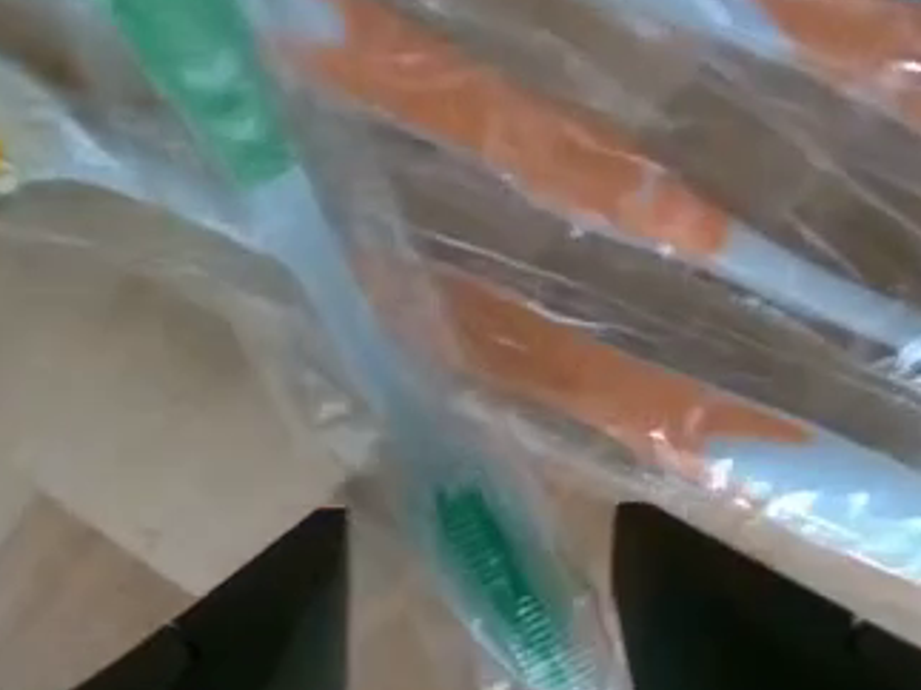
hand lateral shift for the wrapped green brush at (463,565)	0.1 inches left
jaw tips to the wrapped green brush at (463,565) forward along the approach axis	0.6 inches
